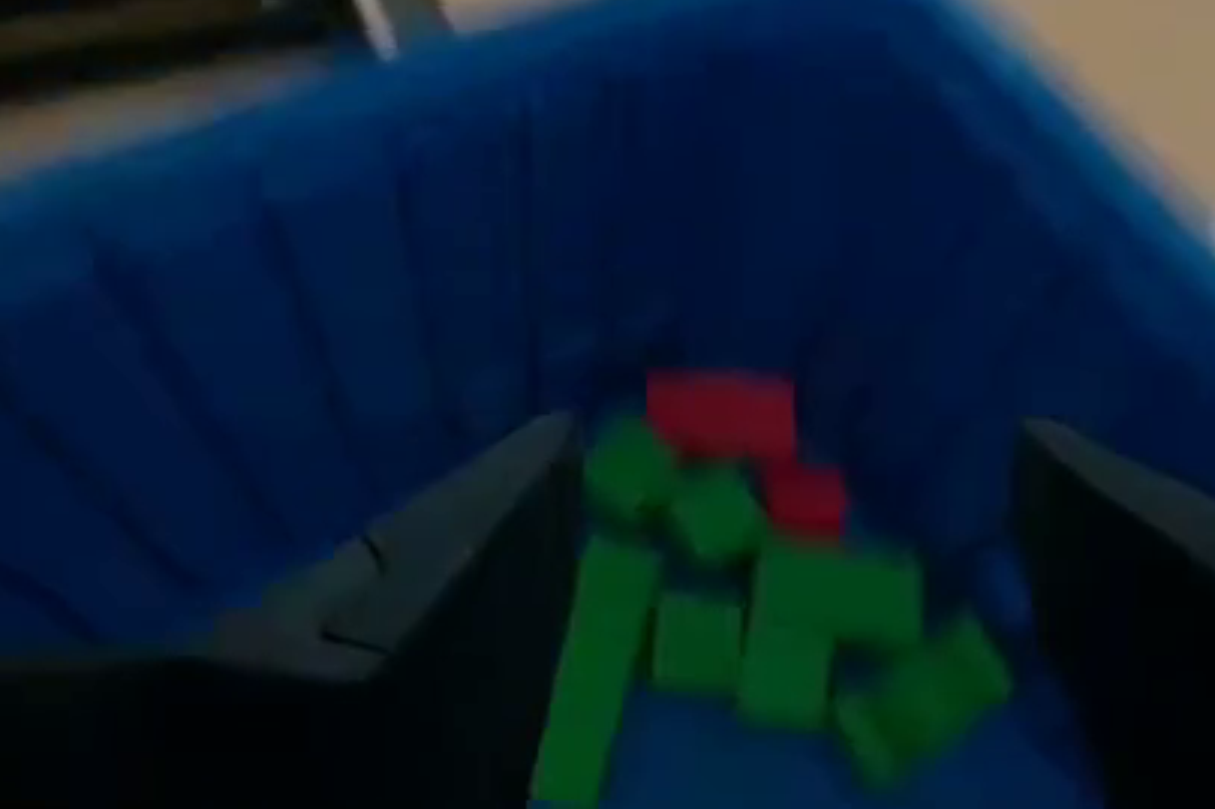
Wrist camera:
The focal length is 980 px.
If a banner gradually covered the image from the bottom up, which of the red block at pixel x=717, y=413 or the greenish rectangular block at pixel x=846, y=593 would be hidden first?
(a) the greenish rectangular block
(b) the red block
a
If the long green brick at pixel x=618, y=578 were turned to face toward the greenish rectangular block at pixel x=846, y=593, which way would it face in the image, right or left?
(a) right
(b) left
a
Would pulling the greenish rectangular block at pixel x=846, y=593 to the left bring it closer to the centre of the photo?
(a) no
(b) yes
b
